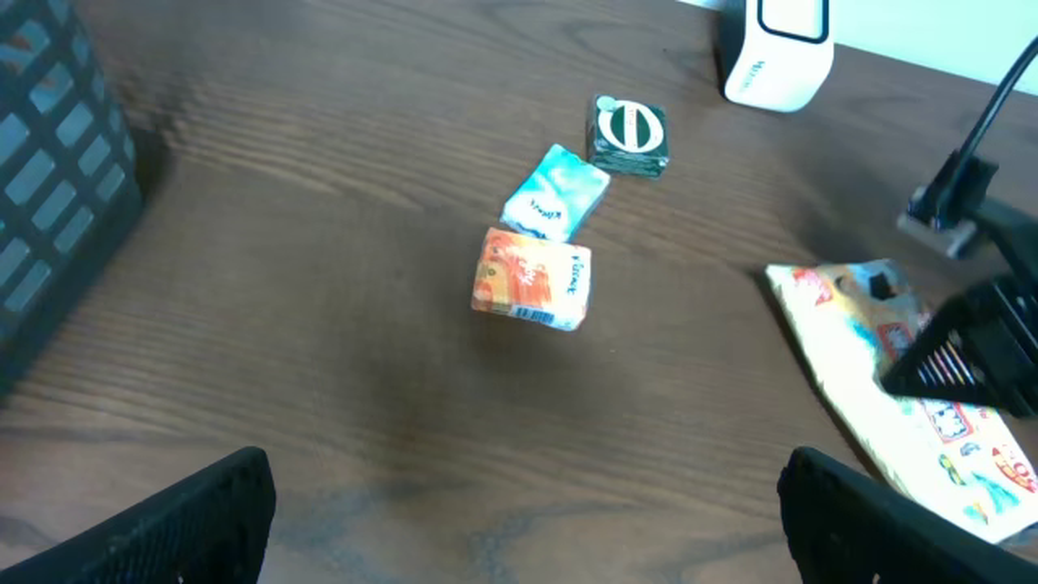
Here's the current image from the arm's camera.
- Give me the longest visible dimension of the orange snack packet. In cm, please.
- 7.6 cm
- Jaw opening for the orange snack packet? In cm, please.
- 5.4 cm
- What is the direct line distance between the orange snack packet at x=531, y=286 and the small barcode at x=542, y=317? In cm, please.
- 2.2 cm
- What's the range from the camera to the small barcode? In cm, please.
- 34.7 cm
